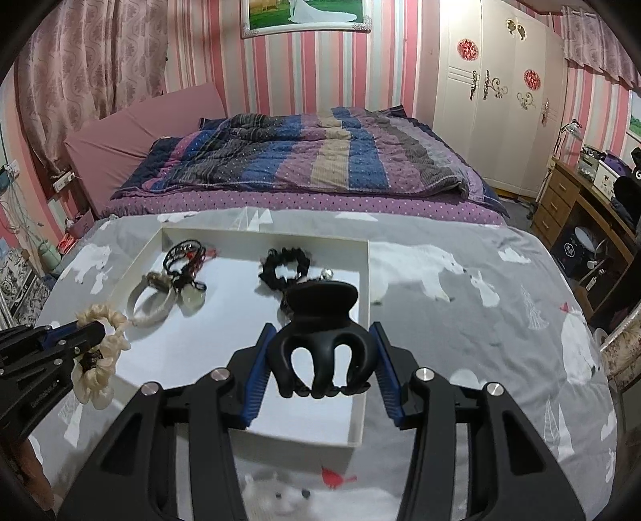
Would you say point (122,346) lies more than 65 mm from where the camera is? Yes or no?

yes

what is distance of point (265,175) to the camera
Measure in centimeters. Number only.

104.5

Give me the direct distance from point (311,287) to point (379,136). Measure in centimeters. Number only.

163.0

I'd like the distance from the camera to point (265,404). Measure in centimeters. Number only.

20.2

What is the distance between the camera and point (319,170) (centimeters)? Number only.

105.0

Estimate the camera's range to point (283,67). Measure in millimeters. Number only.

2022

